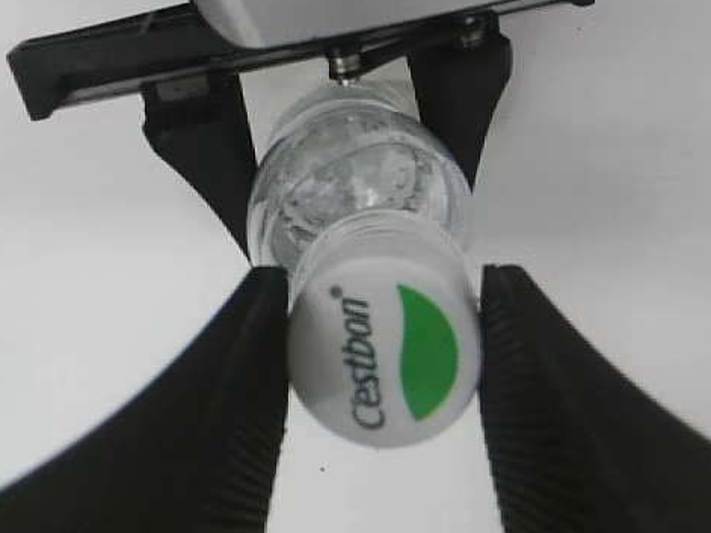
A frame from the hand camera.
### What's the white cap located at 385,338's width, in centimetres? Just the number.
2.8

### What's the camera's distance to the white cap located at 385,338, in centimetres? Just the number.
11.0

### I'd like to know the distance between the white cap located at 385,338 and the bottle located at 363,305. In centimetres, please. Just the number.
0.6

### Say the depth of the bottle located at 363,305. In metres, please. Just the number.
0.109

